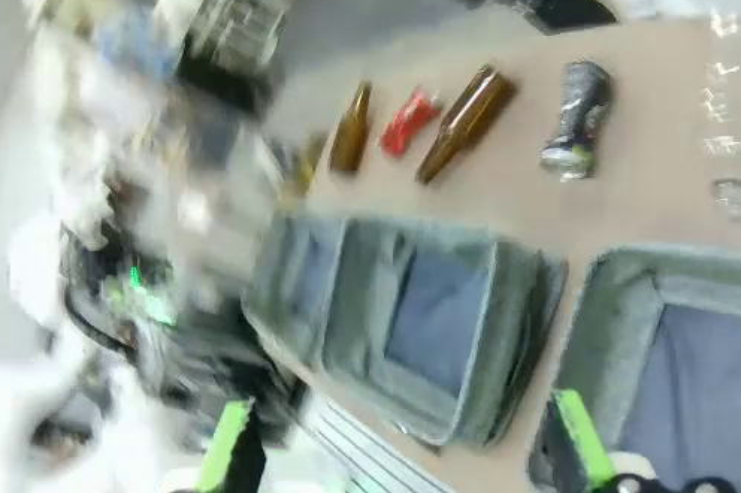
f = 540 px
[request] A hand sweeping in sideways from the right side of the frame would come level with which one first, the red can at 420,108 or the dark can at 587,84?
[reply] The dark can.
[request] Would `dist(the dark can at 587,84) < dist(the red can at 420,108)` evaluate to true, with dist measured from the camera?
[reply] Yes.
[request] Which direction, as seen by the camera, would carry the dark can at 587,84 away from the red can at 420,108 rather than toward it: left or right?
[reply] Right.
